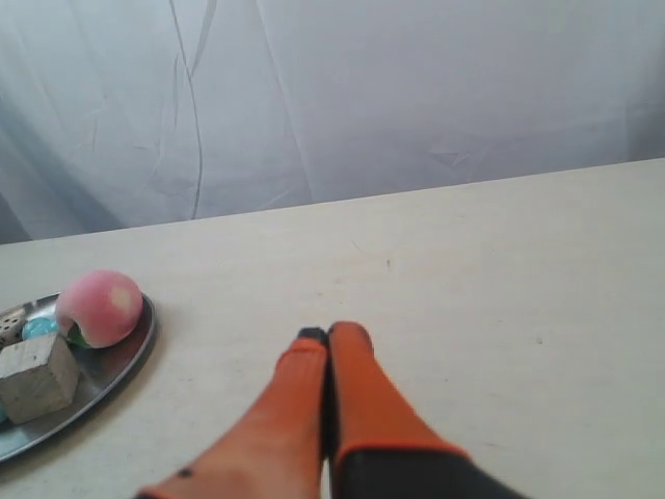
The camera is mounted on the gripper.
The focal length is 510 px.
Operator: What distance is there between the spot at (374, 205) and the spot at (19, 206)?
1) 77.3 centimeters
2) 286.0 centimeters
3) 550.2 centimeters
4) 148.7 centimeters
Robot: 1
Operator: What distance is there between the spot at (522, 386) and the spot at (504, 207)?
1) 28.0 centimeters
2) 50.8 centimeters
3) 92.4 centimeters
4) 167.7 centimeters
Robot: 1
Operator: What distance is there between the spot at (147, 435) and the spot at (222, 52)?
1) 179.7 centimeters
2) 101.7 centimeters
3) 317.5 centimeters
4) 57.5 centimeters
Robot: 4
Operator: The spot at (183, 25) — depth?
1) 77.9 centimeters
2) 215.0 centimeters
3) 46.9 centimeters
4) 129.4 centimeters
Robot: 1
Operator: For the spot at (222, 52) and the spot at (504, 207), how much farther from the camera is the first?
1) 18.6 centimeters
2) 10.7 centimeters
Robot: 1
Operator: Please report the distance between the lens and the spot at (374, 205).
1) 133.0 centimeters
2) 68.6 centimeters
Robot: 2
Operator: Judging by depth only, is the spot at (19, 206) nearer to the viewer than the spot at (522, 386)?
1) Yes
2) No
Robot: 2
